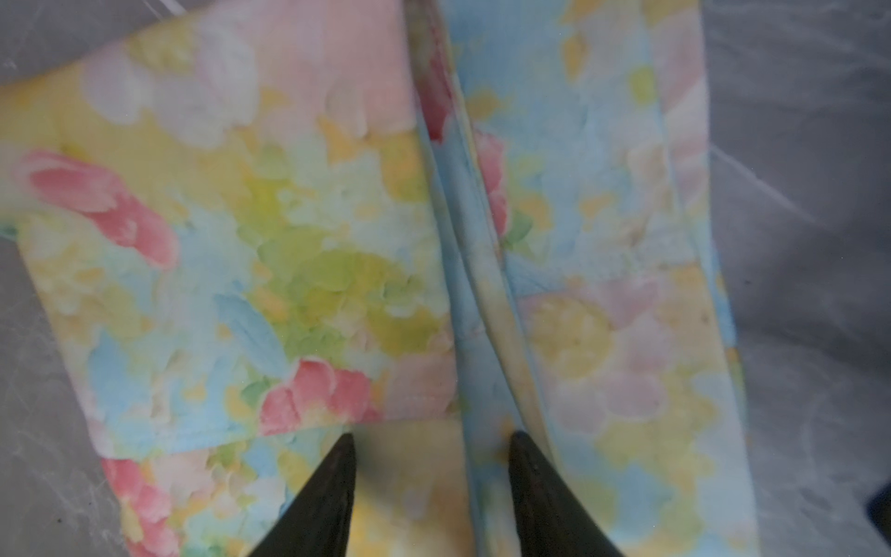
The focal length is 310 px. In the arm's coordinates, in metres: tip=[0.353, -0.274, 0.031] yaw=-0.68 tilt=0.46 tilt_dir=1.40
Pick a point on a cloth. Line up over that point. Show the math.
Cloth: pixel (338, 270)
Spot straight below the gripper: (436, 450)
Offset right in the picture: about -0.024 m
Offset up in the picture: about 0.052 m
Picture right, in the arm's axes = (cos(yaw), sin(yaw)) = (cos(-0.68), sin(-0.68)) = (0.778, -0.629)
Picture up, in the arm's axes = (-sin(yaw), cos(yaw)) = (0.629, 0.778)
Move = offset right * picture right + offset up * picture up = -0.024 * (0.778, -0.629) + 0.052 * (0.629, 0.778) = (0.014, 0.056) m
Goal = tip + move = (0.353, -0.274) + (0.014, 0.056) = (0.367, -0.218) m
Distance to move = sqrt(0.014^2 + 0.056^2) = 0.058 m
Lined up before the move (within 0.02 m)? 0.058 >= 0.02, so no
